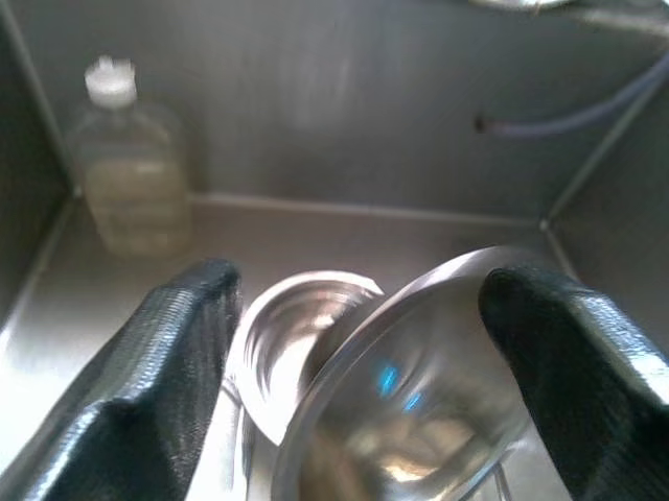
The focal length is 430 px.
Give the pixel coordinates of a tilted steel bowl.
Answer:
(418,397)

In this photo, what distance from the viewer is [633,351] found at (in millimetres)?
61

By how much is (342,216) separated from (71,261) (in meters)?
0.243

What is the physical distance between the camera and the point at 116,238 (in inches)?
13.67

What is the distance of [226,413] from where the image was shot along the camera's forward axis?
29.1 centimetres

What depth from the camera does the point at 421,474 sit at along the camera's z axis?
208 millimetres

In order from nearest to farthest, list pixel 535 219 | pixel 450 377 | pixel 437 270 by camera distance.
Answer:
pixel 437 270
pixel 450 377
pixel 535 219

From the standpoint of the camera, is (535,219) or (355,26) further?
(535,219)

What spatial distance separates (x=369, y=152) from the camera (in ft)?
1.248

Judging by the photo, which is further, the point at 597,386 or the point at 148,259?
the point at 148,259

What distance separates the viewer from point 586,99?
0.357 metres

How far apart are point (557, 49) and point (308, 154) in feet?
0.706

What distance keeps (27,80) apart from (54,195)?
97 millimetres

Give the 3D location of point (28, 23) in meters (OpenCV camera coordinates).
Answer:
(-0.205, -0.152, 0.276)

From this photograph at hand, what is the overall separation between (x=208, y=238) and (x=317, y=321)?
13.2 cm

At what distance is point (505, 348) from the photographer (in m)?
0.094

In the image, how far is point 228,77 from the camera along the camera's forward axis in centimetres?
31.6

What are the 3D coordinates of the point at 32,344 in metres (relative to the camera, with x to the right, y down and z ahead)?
(-0.218, 0.067, 0.297)
